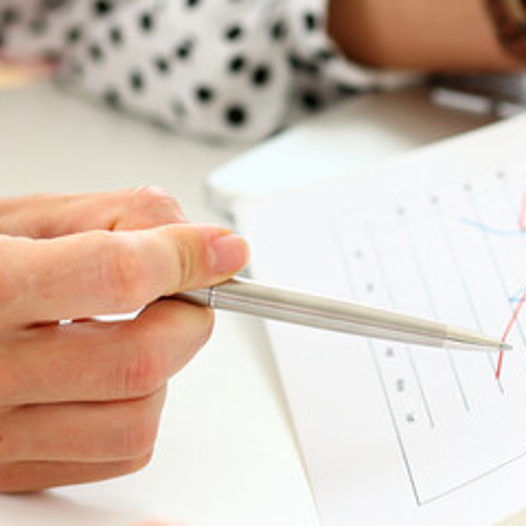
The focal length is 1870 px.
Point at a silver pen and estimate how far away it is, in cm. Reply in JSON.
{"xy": [338, 314], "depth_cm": 47.3}
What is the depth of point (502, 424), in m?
0.48
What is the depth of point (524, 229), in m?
0.55
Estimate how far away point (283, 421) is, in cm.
51.3
